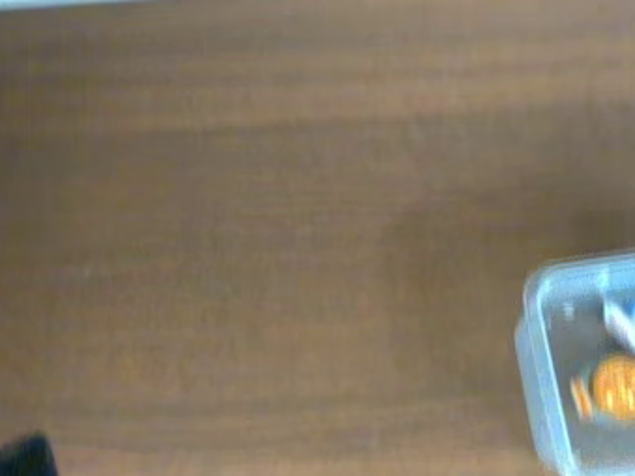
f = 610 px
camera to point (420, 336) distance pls 454 mm
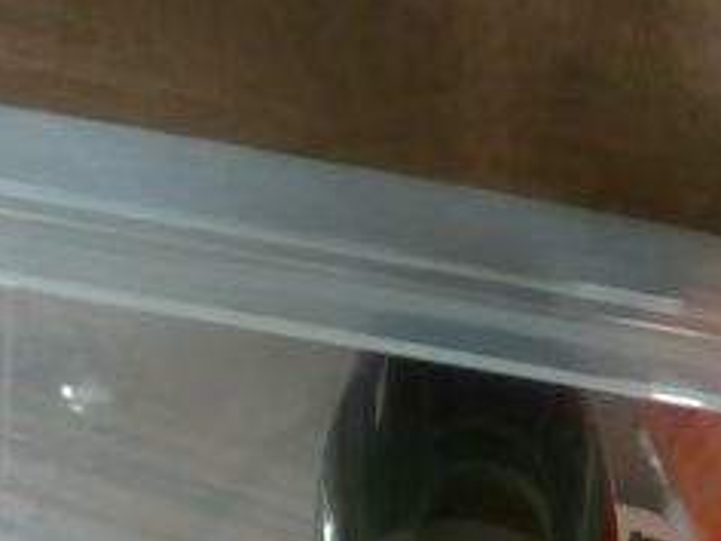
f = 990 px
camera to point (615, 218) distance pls 196 mm
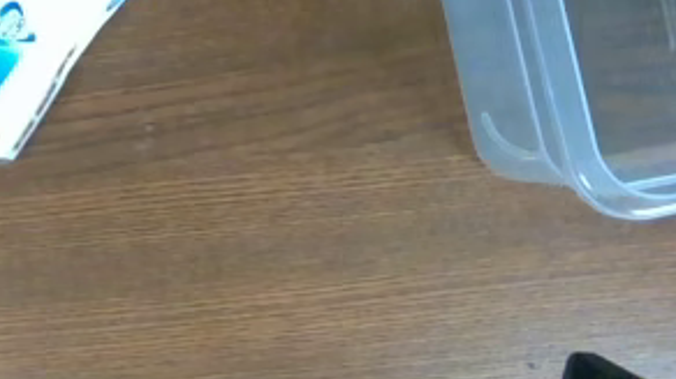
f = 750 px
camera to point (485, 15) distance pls 295 mm
